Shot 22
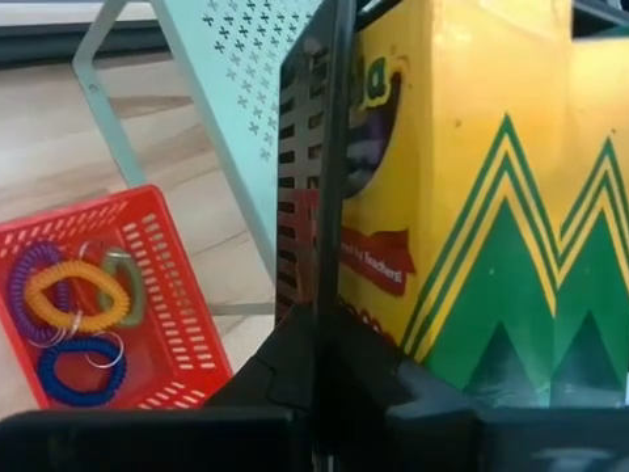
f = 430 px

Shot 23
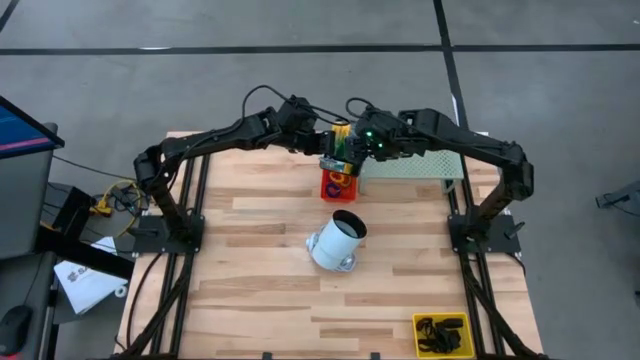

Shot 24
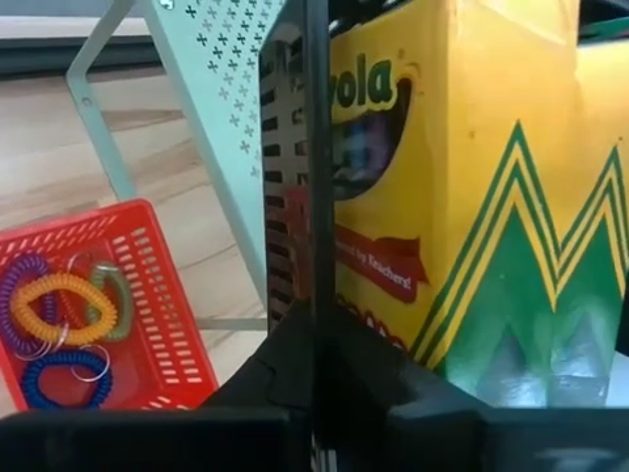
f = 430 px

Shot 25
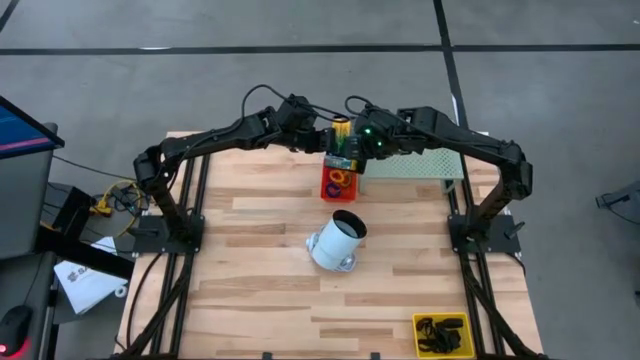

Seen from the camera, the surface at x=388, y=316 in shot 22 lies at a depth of 82 mm.
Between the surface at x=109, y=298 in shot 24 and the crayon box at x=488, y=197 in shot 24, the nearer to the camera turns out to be the crayon box at x=488, y=197 in shot 24.
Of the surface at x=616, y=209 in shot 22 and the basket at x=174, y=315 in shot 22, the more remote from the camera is the basket at x=174, y=315 in shot 22.
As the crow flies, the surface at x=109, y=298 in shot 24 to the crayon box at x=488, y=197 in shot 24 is 270 mm.
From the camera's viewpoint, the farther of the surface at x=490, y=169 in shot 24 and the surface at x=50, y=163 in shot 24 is the surface at x=50, y=163 in shot 24.
